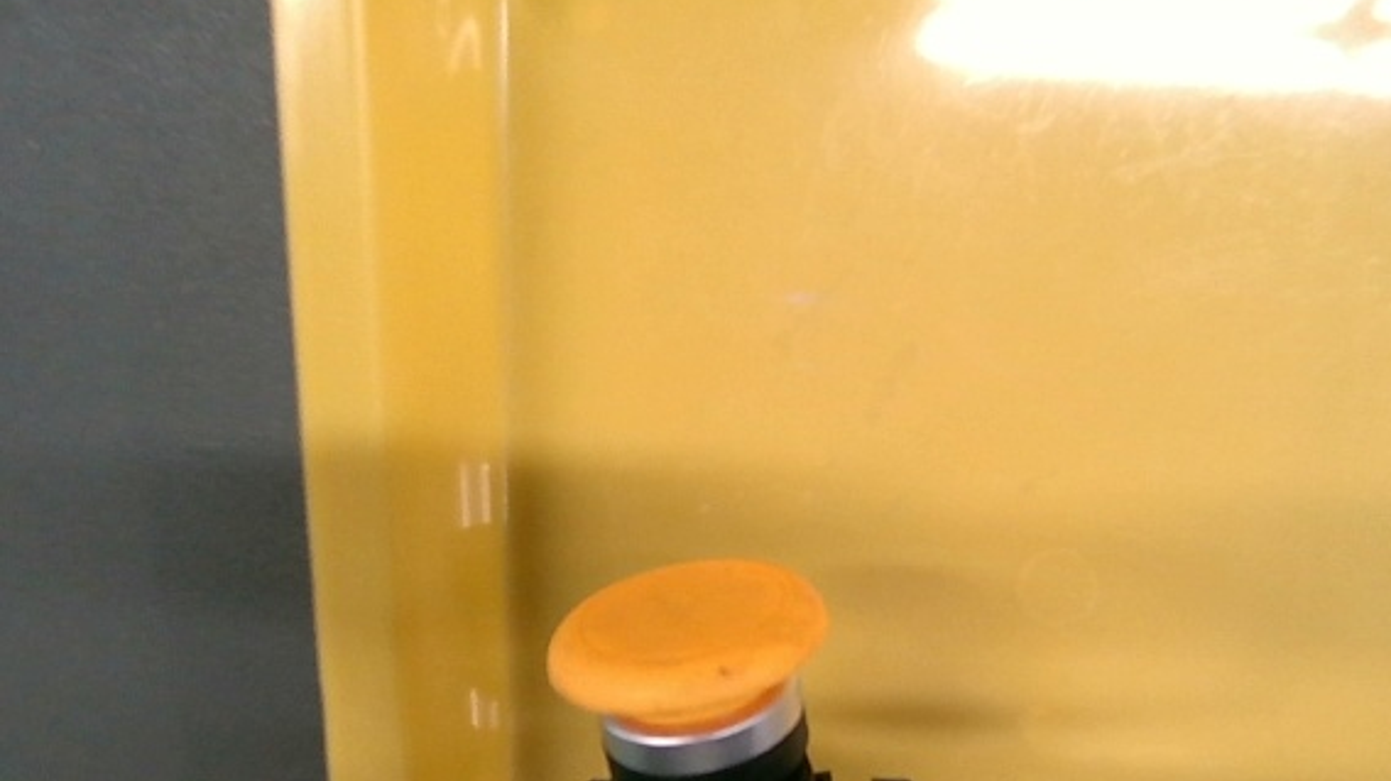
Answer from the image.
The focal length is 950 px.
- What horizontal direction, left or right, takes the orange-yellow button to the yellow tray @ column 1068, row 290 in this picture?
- Right.
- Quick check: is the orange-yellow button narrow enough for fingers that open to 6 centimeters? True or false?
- True.
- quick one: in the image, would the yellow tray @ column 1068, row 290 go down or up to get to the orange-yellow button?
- Down.
